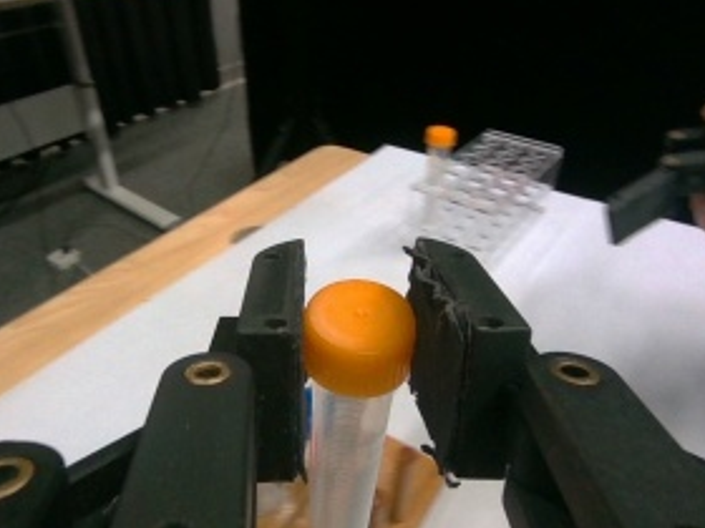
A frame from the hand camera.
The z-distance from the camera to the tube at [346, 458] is 10.4 cm.
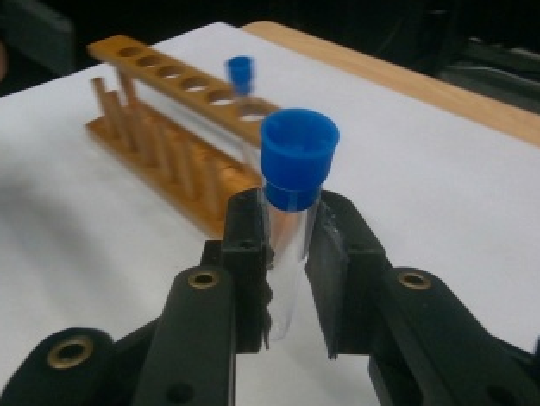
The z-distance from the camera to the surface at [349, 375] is 21.1 cm.
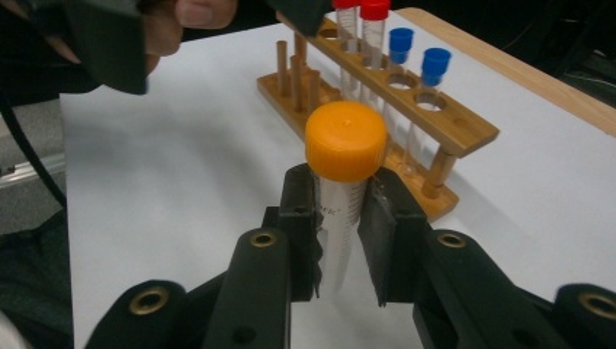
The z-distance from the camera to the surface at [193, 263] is 22.7 cm.
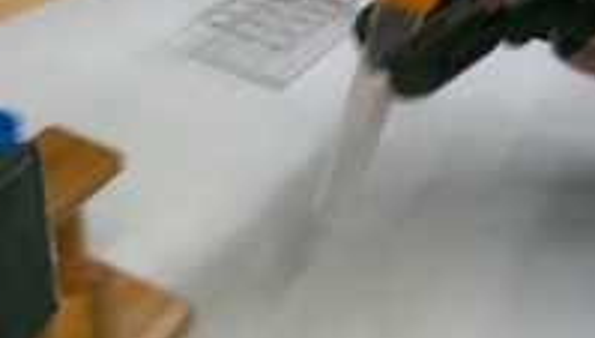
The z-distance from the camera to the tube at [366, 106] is 23.2 cm.
